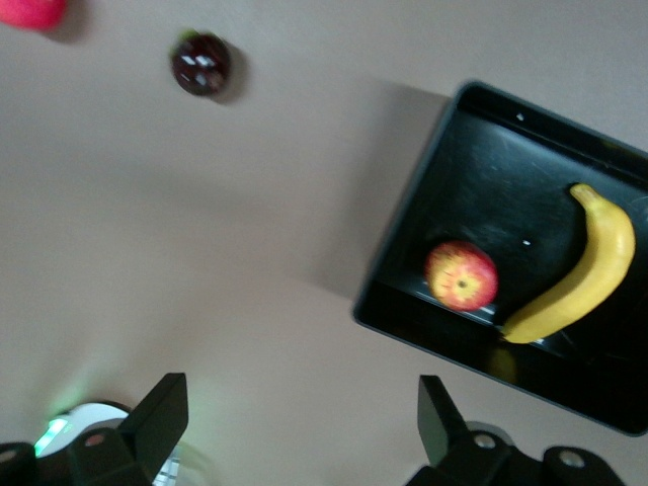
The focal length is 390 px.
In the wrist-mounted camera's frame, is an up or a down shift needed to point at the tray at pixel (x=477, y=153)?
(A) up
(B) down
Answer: A
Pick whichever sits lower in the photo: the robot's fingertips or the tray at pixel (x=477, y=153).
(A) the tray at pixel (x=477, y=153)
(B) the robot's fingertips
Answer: B
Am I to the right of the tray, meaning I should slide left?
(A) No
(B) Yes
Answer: A
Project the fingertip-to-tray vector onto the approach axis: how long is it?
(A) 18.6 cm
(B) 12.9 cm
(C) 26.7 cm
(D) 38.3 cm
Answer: C
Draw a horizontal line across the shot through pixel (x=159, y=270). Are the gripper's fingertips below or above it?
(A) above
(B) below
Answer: B
